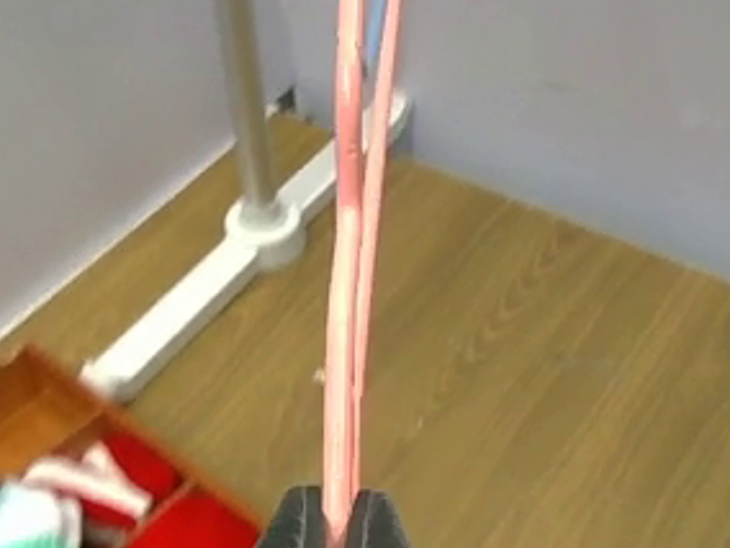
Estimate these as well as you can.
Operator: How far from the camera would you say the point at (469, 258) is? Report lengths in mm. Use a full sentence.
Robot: In camera coordinates, the point at (469, 258) has a depth of 749 mm.
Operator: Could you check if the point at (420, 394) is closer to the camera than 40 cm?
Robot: nope
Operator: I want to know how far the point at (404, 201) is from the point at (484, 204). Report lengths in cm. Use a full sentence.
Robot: The vector from the point at (404, 201) to the point at (484, 204) has a length of 6.2 cm.
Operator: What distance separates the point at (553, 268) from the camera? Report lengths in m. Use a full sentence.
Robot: From the viewpoint of this photo, the point at (553, 268) is 0.734 m away.
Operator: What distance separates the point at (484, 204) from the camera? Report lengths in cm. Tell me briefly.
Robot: The point at (484, 204) sits 79.2 cm from the camera.
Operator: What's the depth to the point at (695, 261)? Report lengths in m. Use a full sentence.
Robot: Measured from the camera, the point at (695, 261) is 0.788 m away.
